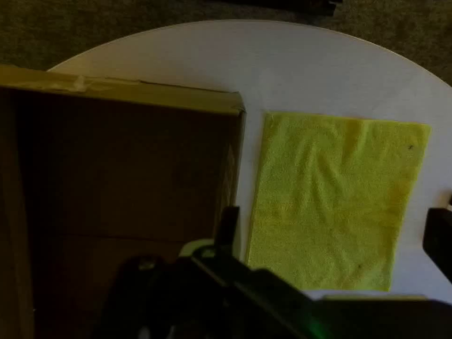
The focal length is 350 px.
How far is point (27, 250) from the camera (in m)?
0.572
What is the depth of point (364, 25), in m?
1.325
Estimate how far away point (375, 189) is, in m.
0.665
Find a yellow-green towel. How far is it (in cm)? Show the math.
Pixel: (340, 163)
Endpoints: (255, 192), (404, 212)
Size in pixels = sqrt((404 - 255)^2 + (212 - 192)^2) = 150 px
Physical size ≈ 29.7 cm
Depth = focal length * physical size / size in pixels = 350 * 29.7 / 150 = 69.3 cm
